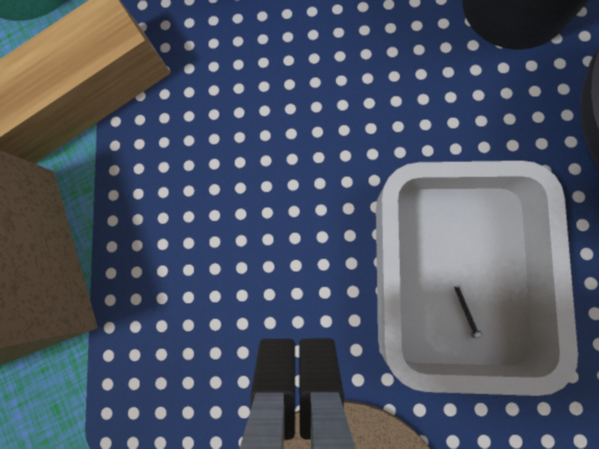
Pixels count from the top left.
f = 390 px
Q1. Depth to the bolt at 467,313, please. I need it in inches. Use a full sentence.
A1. Seen from the camera, the bolt at 467,313 lies at a depth of 7.5 in.

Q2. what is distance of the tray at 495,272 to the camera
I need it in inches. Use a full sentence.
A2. Along the camera's viewing axis, the tray at 495,272 is 7.7 in out.

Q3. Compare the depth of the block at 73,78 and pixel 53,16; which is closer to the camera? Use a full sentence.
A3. Of the block at 73,78 and pixel 53,16, the lower depth value goes to the block at 73,78.

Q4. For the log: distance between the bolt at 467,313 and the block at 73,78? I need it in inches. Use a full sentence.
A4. The vector from the bolt at 467,313 to the block at 73,78 has a length of 8.9 in.

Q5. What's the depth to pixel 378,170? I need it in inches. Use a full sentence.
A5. The z-distance from the camera to pixel 378,170 is 8.3 in.

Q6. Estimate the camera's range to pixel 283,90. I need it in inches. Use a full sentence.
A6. Along the camera's viewing axis, pixel 283,90 is 8.7 in out.

